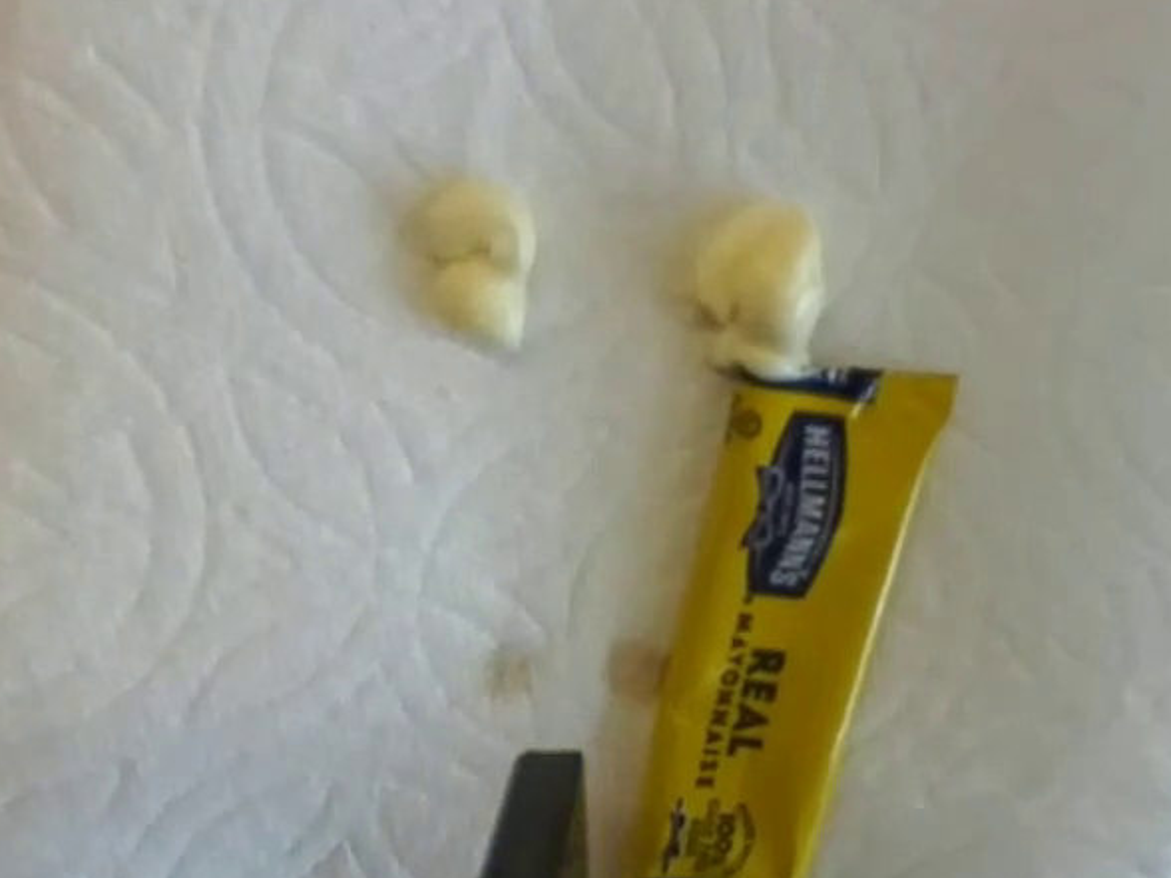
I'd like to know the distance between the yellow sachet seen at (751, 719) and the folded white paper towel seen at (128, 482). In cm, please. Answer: roughly 7.7 centimetres
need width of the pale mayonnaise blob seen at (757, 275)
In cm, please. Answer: Approximately 1.5 centimetres.
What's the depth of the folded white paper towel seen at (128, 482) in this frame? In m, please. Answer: Close to 0.163 metres.
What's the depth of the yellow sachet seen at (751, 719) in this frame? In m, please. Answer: Approximately 0.181 metres.
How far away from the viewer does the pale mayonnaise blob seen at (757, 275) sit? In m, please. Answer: I'd say 0.153 metres.
